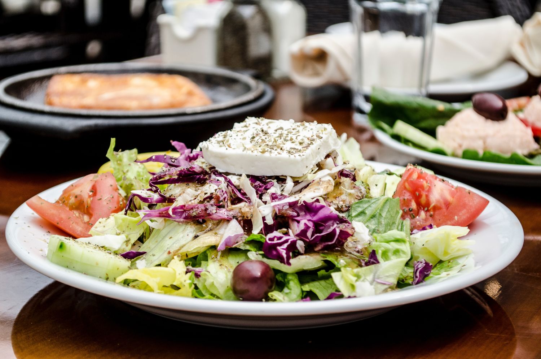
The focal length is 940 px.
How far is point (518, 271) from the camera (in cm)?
52.3
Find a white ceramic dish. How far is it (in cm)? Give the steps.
Pixel: (305, 314)
Opposite edges: (29, 264), (517, 253)
Size in pixels = sqrt((517 - 29)^2 + (264 - 253)^2) = 488 px
Physical size ≈ 22.5 cm
Distance = focal length * physical size / size in pixels = 940 * 22.5 / 488 = 43.3 cm
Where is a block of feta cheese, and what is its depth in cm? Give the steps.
Pixel: (270, 147)
Opposite edges: (203, 151), (339, 142)
Size in pixels = sqrt((339 - 203)^2 + (151 - 142)^2) = 136 px
Physical size ≈ 7.6 cm
Distance = focal length * physical size / size in pixels = 940 * 7.6 / 136 = 52.5 cm
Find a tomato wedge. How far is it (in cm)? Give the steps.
Pixel: (436, 200)
Opposite edges: (396, 190), (480, 213)
Size in pixels = sqrt((480 - 396)^2 + (213 - 190)^2) = 87 px
Physical size ≈ 4.9 cm
Distance = focal length * physical size / size in pixels = 940 * 4.9 / 87 = 52.9 cm
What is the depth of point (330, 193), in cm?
51.9
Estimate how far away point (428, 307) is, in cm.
47.8
